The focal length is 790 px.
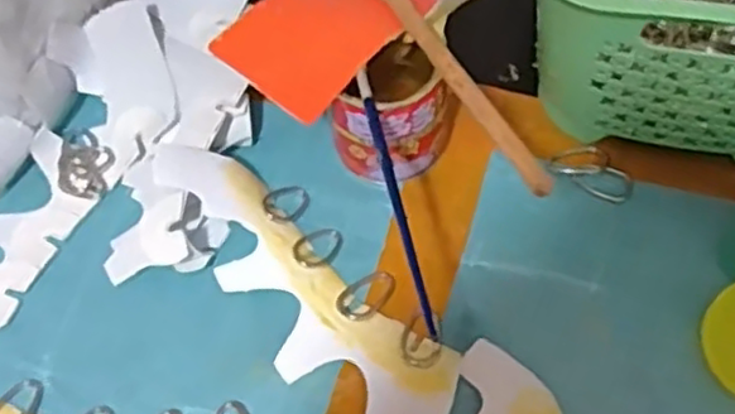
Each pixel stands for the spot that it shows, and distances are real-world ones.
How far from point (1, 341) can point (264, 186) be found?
0.518 ft

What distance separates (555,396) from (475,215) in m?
0.110

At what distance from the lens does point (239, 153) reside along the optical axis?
46.1 cm

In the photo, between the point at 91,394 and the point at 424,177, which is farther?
the point at 424,177

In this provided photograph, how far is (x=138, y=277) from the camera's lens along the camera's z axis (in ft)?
1.402

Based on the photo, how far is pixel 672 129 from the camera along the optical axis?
409 millimetres

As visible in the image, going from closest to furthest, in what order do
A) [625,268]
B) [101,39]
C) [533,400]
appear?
[533,400], [625,268], [101,39]

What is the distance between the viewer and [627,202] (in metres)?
0.425

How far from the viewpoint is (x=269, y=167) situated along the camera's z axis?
45.9 cm

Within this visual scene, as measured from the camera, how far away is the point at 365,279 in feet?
1.367

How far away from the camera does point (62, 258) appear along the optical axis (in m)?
0.441

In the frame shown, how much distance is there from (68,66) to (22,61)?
0.034 metres

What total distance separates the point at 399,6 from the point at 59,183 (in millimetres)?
217

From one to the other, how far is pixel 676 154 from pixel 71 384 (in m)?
0.345

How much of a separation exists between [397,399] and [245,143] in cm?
17.7

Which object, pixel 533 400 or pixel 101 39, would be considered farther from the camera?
pixel 101 39

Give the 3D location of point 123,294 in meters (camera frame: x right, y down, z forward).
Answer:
(-0.129, 0.048, 0.427)

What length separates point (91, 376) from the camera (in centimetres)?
40.9

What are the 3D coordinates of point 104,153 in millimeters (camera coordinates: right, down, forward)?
(-148, -29, 463)

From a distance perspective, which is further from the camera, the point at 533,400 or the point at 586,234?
the point at 586,234

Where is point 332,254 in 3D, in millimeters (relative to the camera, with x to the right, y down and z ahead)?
(-18, 26, 425)

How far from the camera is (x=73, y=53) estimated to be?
1.574ft

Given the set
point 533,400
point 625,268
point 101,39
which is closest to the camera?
point 533,400
